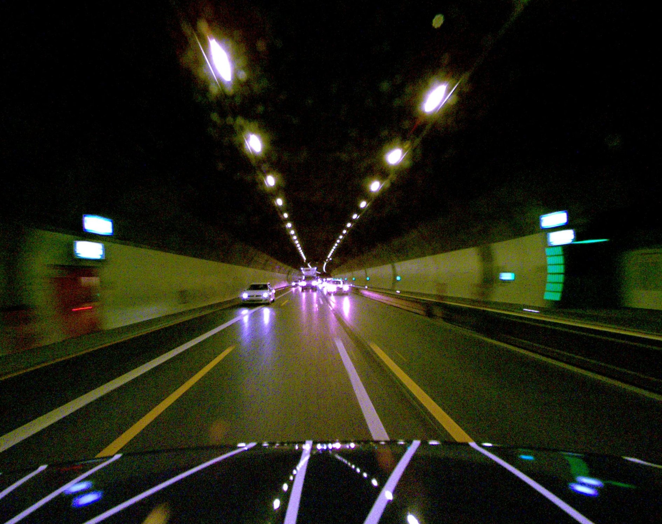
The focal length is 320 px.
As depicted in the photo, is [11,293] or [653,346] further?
[653,346]

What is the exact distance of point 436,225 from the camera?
2170cm

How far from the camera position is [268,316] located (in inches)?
571

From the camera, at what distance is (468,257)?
2015cm

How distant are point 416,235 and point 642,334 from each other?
59.2 feet

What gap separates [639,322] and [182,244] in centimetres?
1794

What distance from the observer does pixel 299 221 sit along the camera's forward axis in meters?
34.0

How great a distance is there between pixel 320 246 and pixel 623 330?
57350 mm

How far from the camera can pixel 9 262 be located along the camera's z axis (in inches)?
269

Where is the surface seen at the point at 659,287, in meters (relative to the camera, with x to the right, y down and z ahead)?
(10.09, 0.81, 10.55)

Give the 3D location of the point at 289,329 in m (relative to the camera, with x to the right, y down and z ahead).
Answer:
(-1.45, 2.27, 10.49)

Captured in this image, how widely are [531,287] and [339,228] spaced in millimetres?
27839

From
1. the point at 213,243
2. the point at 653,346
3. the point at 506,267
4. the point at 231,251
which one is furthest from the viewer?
the point at 231,251

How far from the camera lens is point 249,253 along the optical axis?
100 feet

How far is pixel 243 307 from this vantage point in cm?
1945

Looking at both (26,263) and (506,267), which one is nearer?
(26,263)

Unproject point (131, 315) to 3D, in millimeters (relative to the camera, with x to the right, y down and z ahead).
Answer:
(-7741, 2050, 11676)

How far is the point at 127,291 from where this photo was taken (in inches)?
462

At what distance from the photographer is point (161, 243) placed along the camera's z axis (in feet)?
45.7

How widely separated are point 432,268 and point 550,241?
42.4 ft

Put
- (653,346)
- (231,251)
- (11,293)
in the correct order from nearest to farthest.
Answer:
(11,293)
(653,346)
(231,251)

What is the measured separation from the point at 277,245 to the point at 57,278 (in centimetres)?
3242
